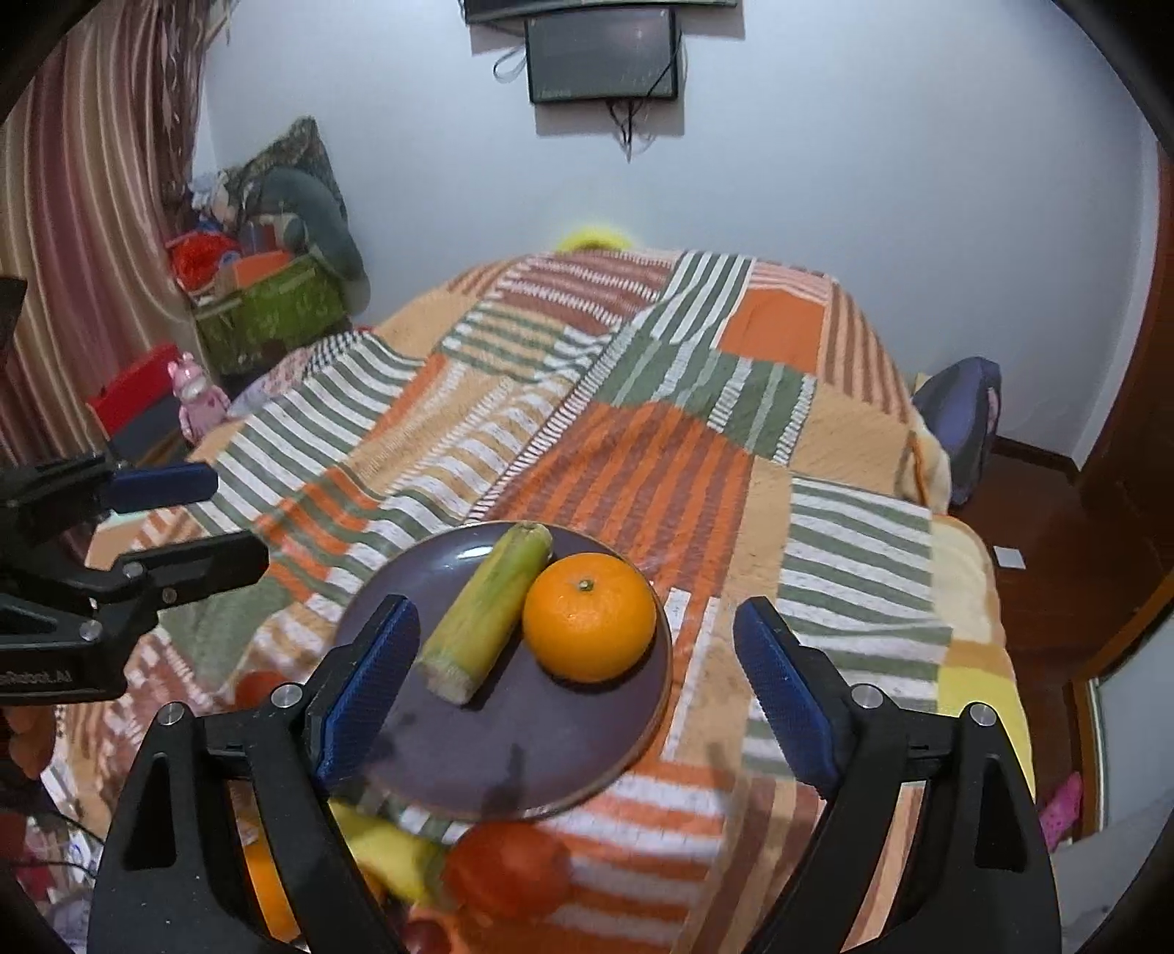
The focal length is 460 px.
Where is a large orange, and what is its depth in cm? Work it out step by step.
Pixel: (588, 614)
Opposite edges: (522, 618), (656, 618)
Size in pixels = 656 - 522 = 134 px
True size ≈ 6.5 cm
Depth = focal length · true size / size in pixels = 460 · 6.5 / 134 = 22.3 cm
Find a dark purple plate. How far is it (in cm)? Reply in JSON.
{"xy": [536, 743], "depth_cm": 19.8}
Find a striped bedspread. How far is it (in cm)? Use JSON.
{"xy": [715, 415], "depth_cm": 38.6}
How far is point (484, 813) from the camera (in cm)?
15.8
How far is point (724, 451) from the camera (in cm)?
37.5
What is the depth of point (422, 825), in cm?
16.6
